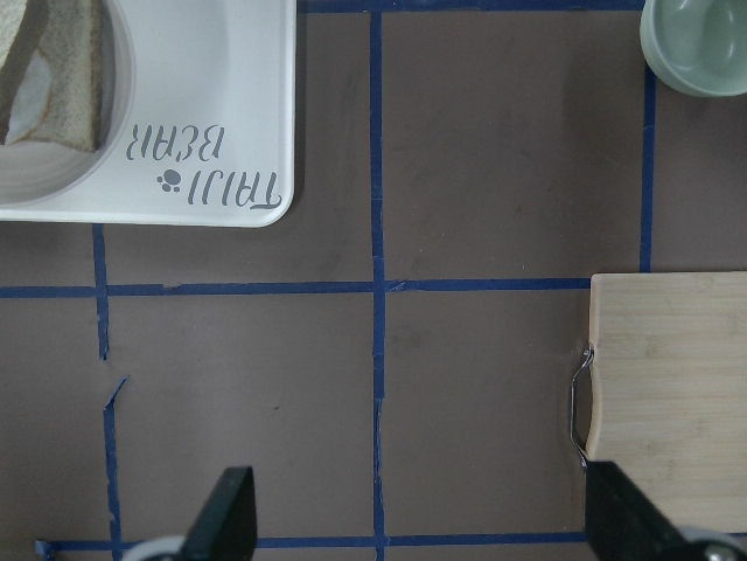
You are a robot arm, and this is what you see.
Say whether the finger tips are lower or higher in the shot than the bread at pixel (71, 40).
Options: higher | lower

lower

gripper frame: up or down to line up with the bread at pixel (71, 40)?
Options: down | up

up

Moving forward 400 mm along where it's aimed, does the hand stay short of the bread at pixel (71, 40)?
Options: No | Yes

No

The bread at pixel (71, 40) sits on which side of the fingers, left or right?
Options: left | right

left

